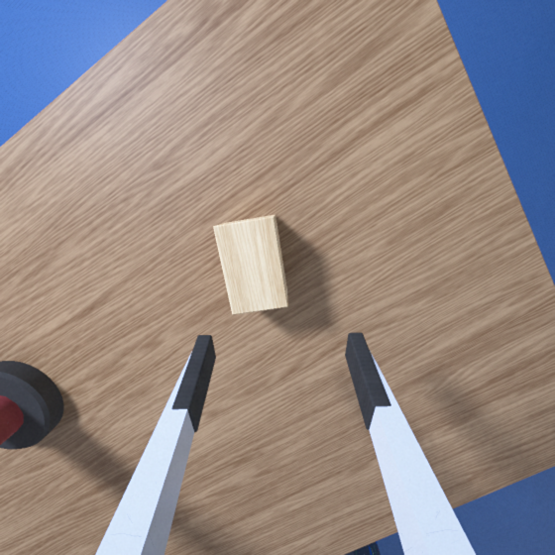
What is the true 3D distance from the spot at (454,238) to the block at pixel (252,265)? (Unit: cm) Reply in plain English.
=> The distance is about 17.3 cm.
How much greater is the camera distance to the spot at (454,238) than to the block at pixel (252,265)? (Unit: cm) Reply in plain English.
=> Just about 3.7 cm.
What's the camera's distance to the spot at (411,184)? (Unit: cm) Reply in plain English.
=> Depth: 21.6 cm.
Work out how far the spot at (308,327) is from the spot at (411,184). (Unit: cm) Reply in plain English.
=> 14.9 cm
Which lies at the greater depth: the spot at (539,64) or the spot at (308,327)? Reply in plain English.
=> Probably the spot at (539,64).
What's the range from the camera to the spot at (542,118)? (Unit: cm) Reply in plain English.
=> I'd estimate 102.7 cm.
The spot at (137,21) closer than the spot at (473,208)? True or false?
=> false
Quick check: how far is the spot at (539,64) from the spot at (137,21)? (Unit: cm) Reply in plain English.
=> 147.6 cm or so.
